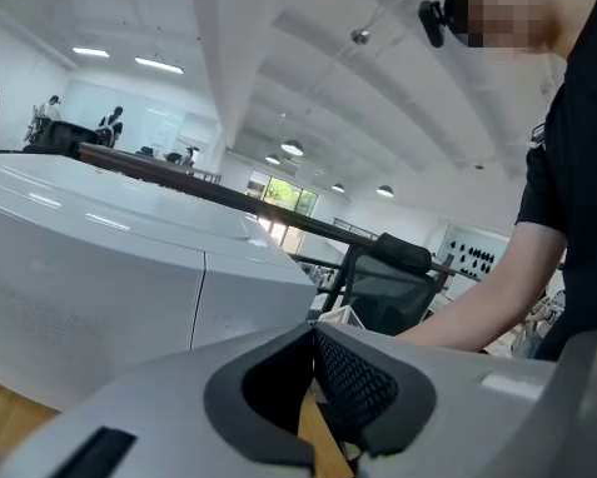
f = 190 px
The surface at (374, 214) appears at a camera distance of 5.71 m.
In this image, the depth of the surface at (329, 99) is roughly 3.49 m.
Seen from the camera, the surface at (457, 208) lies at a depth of 4.08 m.
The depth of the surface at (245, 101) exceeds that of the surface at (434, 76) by 1.98 m.
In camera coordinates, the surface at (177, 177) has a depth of 0.75 m.
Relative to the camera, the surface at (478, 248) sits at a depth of 4.27 m.
